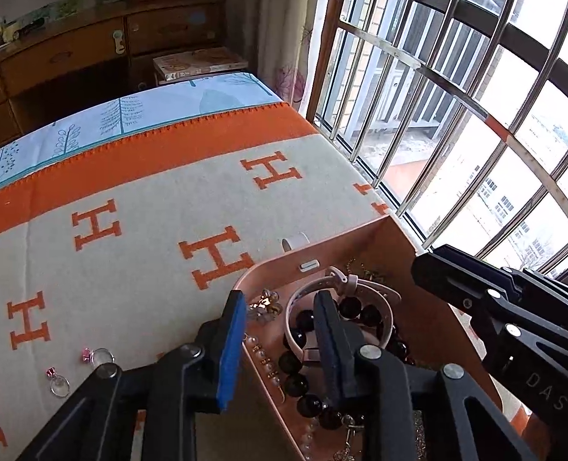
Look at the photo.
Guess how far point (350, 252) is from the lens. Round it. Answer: Around 8 in.
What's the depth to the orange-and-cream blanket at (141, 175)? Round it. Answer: 10 in, roughly.
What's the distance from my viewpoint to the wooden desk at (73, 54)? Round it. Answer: Around 23 in.
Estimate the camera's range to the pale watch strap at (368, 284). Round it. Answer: It's roughly 7 in from the lens.
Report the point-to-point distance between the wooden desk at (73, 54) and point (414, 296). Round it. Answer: 43 in
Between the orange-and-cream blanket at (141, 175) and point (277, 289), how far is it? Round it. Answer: About 7 in apart.
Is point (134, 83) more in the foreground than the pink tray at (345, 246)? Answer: No.
